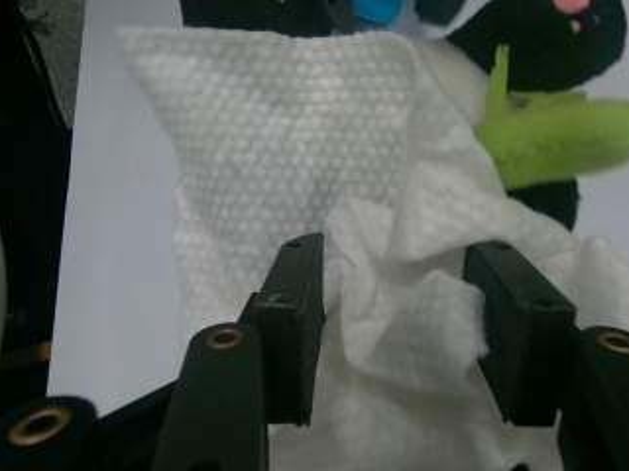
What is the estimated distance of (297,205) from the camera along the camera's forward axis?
123mm

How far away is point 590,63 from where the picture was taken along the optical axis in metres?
0.14

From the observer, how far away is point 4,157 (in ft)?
1.09

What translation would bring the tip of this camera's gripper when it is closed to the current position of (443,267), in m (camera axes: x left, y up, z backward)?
(-0.010, -0.001, 0.016)

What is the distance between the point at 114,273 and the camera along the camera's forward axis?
22.5 centimetres

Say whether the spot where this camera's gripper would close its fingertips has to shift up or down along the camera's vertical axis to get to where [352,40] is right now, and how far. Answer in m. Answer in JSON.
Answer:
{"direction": "up", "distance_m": 0.066}

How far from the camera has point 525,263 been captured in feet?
0.26

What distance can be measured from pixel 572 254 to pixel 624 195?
20.9 cm

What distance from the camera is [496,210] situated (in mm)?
88

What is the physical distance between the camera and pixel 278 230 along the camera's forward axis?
0.12 meters

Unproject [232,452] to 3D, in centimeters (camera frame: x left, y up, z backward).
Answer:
(0.9, -2.4, -4.8)

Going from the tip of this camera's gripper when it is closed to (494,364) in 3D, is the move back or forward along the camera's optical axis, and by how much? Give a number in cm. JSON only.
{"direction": "back", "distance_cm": 3.5}

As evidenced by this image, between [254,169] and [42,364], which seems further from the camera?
[42,364]

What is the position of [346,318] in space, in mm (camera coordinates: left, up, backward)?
(-8, -19, -97)

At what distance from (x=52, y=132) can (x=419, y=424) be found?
1.269ft

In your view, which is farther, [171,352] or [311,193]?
[171,352]

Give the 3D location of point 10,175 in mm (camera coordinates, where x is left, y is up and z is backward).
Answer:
(219, 44, -328)

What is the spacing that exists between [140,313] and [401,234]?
0.17 metres

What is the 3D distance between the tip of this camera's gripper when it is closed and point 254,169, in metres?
0.05

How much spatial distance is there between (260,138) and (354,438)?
9.3 centimetres

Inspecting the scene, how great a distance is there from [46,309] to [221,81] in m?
0.25

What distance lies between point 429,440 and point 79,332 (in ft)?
0.60

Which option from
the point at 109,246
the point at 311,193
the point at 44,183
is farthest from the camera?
the point at 44,183

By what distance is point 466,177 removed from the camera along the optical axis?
8.9cm

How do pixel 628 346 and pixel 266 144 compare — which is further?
pixel 266 144

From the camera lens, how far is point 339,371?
9.9 centimetres

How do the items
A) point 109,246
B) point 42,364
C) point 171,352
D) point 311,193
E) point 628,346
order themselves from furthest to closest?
point 42,364, point 109,246, point 171,352, point 311,193, point 628,346
